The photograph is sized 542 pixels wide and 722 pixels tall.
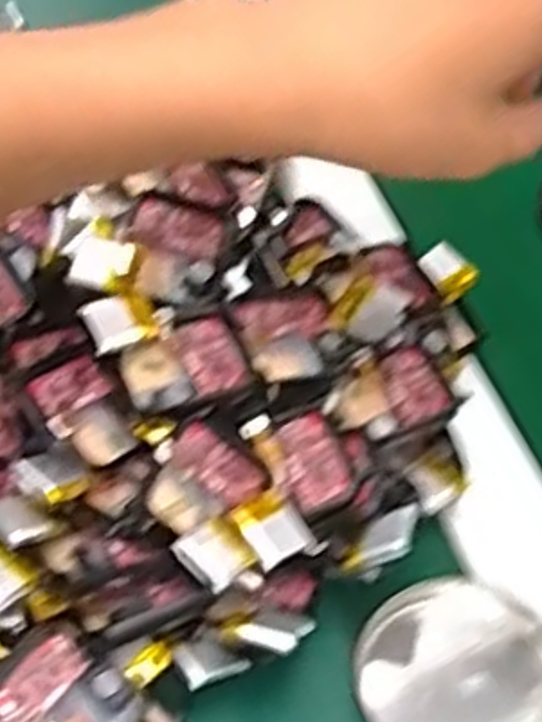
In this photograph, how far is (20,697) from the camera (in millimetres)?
334

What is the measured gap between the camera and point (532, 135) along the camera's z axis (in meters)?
0.38

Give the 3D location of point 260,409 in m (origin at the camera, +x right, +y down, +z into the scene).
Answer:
(-0.004, 0.016, 0.383)

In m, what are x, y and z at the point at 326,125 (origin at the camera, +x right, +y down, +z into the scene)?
(0.015, -0.065, 0.327)

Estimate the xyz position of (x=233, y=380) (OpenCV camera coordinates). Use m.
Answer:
(-0.012, 0.006, 0.368)

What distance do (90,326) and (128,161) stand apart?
77 mm

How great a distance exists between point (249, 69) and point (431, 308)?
0.500ft

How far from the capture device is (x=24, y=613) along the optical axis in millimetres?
341

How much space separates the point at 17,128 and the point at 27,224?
136mm

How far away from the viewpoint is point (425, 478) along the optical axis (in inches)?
15.97

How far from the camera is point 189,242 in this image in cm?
40.0

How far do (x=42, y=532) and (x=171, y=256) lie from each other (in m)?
0.11

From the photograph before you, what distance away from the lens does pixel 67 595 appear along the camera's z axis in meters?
0.33

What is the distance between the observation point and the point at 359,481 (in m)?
0.37

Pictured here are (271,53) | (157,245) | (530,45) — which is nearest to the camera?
(271,53)

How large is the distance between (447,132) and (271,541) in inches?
5.20

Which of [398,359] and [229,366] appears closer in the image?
[229,366]

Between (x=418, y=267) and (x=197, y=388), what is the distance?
0.12m

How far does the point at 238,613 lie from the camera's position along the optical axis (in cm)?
34.4

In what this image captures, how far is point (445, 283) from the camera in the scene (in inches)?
18.07

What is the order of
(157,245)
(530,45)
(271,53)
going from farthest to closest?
(157,245) → (530,45) → (271,53)

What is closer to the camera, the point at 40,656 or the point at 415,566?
the point at 40,656
